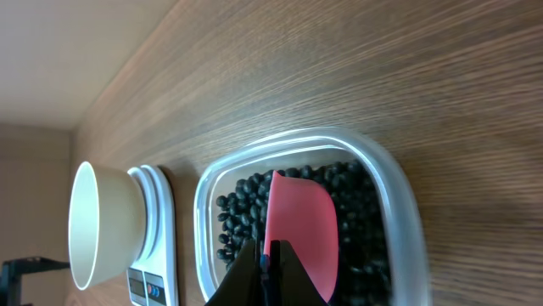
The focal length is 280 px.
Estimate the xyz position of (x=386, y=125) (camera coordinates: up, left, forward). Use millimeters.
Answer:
(19, -81, 189)

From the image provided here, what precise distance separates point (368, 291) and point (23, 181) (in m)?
1.143

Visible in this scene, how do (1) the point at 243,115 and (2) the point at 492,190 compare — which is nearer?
(2) the point at 492,190

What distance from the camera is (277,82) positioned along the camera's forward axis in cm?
26.6

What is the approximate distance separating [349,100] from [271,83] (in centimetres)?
9.0

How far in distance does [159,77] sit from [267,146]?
37.1 centimetres

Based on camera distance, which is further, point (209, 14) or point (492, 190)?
point (209, 14)

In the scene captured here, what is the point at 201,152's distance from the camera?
356 millimetres

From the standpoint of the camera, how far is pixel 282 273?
0.069m

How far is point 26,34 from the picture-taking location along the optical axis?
49.8 cm

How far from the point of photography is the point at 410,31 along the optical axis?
0.182m

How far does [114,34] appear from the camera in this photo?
1.690 feet

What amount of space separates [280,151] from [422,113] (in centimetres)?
9.4

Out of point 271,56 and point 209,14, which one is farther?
point 209,14

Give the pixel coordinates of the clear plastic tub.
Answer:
[399,195]

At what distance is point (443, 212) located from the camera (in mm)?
162

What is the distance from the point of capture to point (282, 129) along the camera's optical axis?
25.9 cm

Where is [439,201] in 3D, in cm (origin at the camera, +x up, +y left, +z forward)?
(-3.0, -10.2, 16.4)
